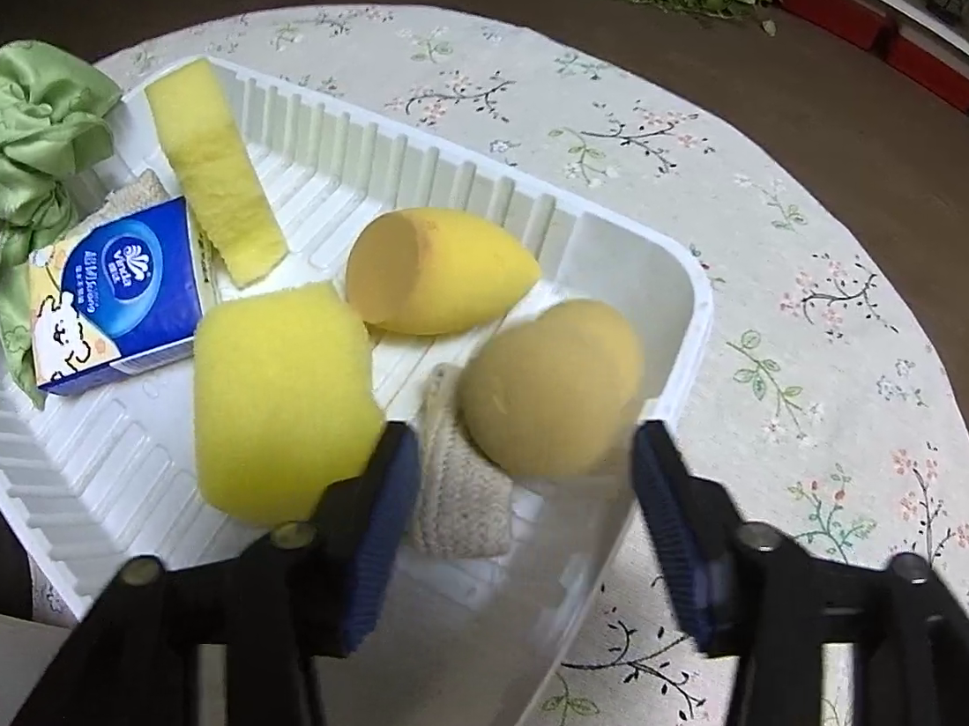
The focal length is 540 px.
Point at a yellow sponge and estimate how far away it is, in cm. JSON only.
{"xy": [195, 124], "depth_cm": 13.9}
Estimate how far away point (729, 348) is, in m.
0.187
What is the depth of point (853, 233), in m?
0.887
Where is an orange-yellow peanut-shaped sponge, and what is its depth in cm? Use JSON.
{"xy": [425, 271], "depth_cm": 15.1}
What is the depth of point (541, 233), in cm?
18.7
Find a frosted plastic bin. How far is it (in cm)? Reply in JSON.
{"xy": [92, 475], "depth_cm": 13.5}
